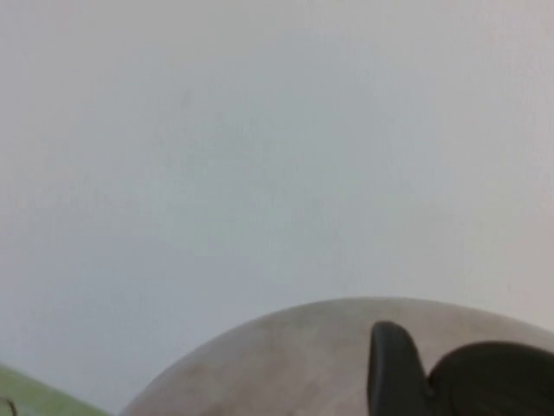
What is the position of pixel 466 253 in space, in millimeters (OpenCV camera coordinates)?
(123, 22, 340)

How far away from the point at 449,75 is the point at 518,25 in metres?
0.043

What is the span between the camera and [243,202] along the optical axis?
0.412m

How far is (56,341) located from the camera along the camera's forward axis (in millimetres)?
599

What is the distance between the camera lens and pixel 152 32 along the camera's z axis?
40.0cm

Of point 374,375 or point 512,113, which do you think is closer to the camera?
point 374,375

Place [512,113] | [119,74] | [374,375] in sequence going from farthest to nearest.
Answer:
[119,74]
[512,113]
[374,375]

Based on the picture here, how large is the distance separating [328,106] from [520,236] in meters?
0.146

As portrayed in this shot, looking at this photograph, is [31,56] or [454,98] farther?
[31,56]

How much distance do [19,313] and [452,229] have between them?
19.87 inches

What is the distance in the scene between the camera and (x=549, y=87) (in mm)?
292

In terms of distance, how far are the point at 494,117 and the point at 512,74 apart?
0.99 inches

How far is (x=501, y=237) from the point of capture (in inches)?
12.86

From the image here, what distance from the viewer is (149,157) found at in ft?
1.451

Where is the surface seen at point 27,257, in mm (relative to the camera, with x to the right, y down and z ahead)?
(-267, 42, 571)

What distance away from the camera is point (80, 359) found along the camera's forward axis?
0.586 m

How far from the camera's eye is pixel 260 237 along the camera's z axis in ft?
1.360
